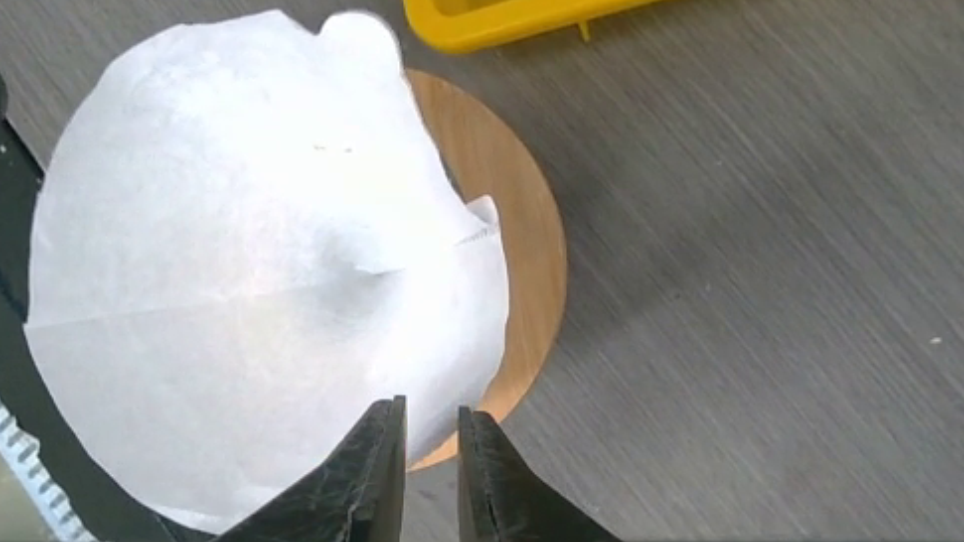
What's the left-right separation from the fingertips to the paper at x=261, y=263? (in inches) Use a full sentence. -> Seen from the wrist camera, the paper at x=261, y=263 is offset from the fingertips by 1.3 in to the left.
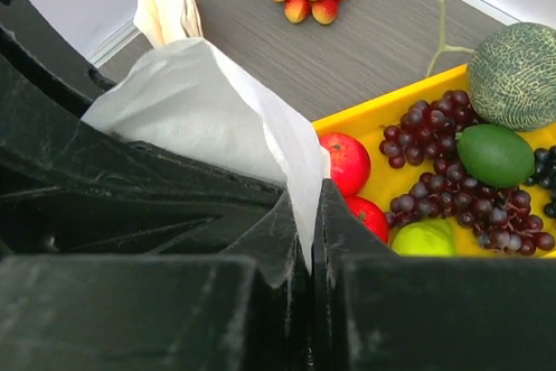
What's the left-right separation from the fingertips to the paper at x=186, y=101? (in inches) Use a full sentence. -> Seen from the wrist camera, the paper at x=186, y=101 is offset from the fingertips by 1.3 in to the left.
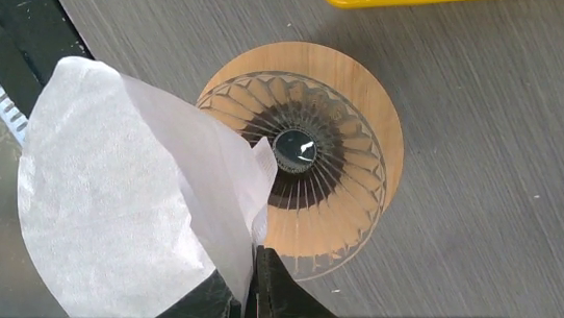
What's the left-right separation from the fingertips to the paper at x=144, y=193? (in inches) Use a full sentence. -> Seen from the wrist camera, the paper at x=144, y=193 is offset from the fingertips by 1.3 in to the left.
